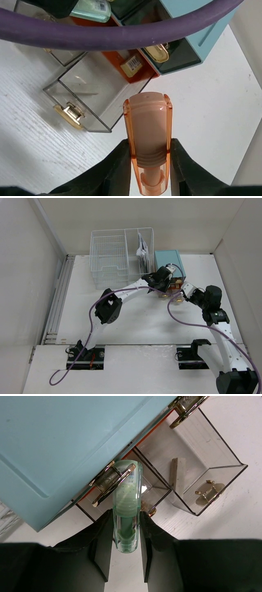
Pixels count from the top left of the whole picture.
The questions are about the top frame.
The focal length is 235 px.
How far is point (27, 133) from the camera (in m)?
0.267
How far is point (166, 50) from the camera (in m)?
0.246
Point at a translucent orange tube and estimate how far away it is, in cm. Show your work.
Position in the image: (147, 124)
Edge pixels: (129, 145), (170, 145)
Size in the image = 170 - 129 = 41 px
Physical size ≈ 2.4 cm
Distance = focal length · physical size / size in the image = 235 · 2.4 / 41 = 13.8 cm
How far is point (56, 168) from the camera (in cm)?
28.4
